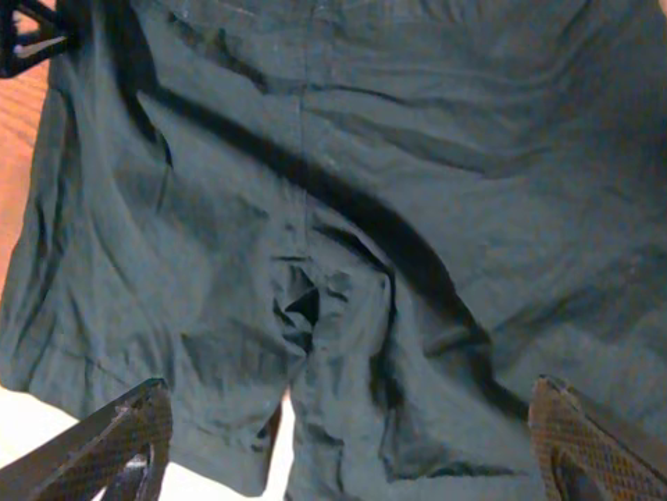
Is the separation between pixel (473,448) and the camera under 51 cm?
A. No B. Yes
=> B
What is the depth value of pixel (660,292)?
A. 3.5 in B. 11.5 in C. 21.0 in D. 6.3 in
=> B
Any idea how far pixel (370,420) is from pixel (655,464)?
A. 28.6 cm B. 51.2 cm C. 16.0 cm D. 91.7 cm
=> A
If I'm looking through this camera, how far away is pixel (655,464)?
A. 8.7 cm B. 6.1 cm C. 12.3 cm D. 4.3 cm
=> B
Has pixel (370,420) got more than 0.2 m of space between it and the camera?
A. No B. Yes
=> B
